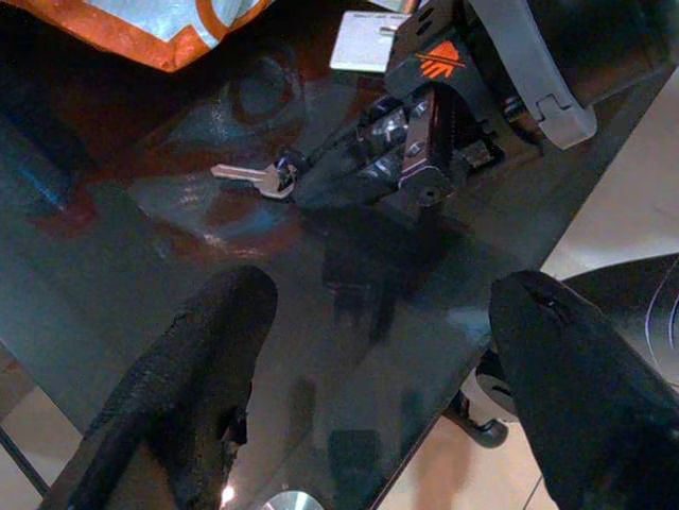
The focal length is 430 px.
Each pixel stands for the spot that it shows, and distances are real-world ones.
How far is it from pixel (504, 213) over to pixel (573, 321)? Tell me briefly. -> Pixel (573, 321) lies at a distance from pixel (504, 213) of about 6.2in.
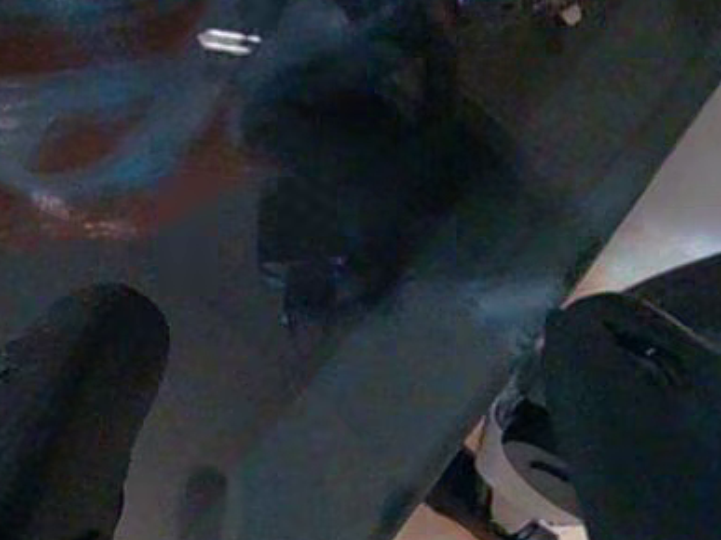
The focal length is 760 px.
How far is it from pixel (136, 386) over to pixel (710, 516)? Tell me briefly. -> Pixel (710, 516) lies at a distance from pixel (136, 386) of about 2.4in.
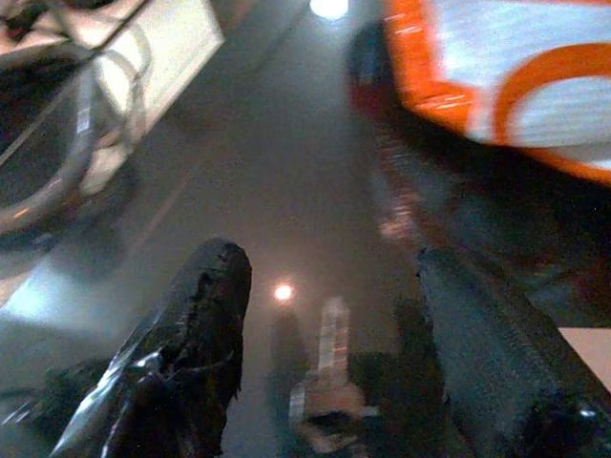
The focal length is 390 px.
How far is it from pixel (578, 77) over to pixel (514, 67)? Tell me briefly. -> Pixel (514, 67) lies at a distance from pixel (578, 77) of about 0.6in.
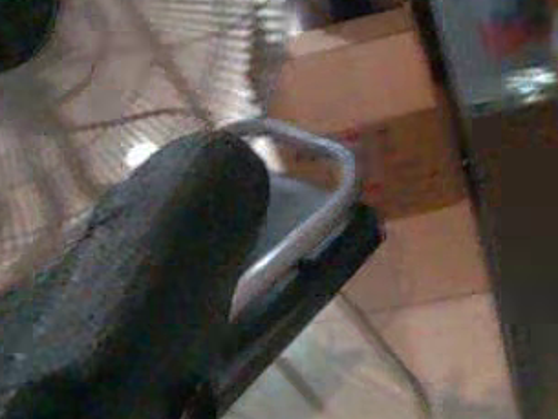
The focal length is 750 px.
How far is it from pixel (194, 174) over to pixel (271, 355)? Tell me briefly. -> Pixel (271, 355) lies at a distance from pixel (194, 174) of about 21.1in.
